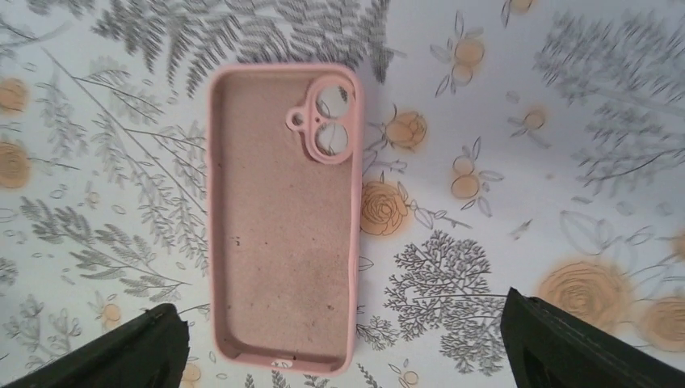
How far would my fingertips travel in a straight line to get to the phone case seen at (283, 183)?
A) 50 millimetres
B) 97 millimetres
Answer: B)
